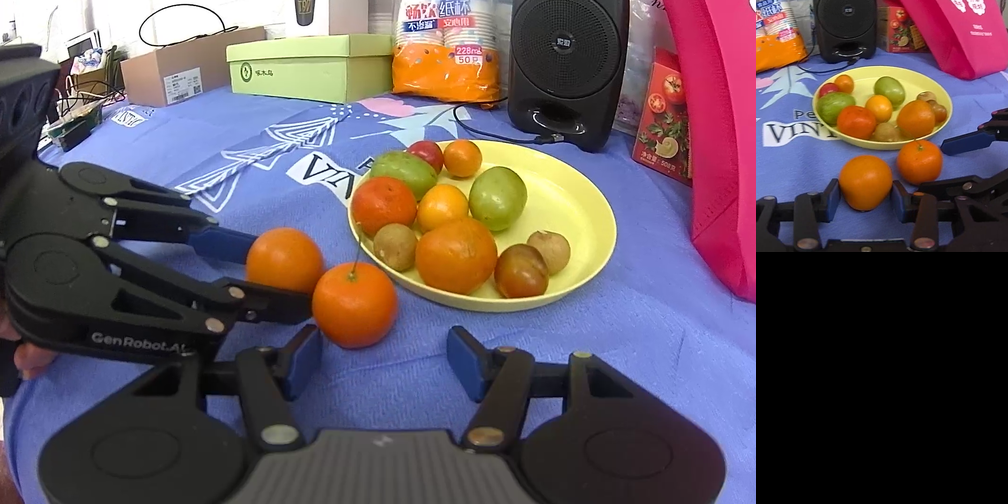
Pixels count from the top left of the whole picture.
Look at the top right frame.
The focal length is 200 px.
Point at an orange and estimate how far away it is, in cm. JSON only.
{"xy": [864, 182], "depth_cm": 13.3}
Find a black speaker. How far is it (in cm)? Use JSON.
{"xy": [844, 8], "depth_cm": 32.0}
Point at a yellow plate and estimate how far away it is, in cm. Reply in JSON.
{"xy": [911, 78], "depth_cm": 30.9}
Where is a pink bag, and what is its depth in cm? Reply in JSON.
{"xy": [951, 13], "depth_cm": 31.0}
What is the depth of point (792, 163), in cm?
18.0
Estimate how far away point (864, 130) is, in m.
0.199
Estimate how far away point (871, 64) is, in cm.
37.1
